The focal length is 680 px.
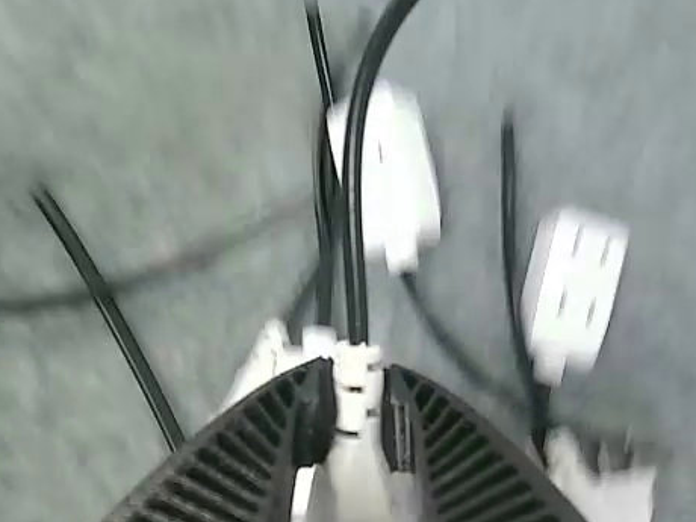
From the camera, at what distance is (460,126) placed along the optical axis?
0.894ft

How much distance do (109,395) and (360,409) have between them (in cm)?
12.9

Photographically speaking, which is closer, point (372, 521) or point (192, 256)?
point (372, 521)

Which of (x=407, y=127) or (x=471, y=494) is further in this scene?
(x=407, y=127)

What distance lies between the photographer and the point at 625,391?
0.841 ft

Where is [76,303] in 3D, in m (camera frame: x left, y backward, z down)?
(0.088, -0.231, 0.014)

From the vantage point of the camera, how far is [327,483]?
12.4 centimetres

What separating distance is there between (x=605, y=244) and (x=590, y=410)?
0.064 m

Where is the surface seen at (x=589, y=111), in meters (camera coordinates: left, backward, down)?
(-0.103, -0.285, -0.064)

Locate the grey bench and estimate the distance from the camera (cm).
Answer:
(90, 61), 25.2 cm

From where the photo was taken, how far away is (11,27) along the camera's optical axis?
0.250 meters

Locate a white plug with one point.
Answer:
[344, 492]

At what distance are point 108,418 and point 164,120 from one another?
104 mm

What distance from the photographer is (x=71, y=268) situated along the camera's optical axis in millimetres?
233

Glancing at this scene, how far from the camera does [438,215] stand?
0.782ft

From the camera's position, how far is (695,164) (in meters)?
0.288

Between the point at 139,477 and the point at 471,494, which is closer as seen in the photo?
the point at 471,494

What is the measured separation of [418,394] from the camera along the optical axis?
4.77 inches

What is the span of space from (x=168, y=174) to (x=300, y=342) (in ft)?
0.246
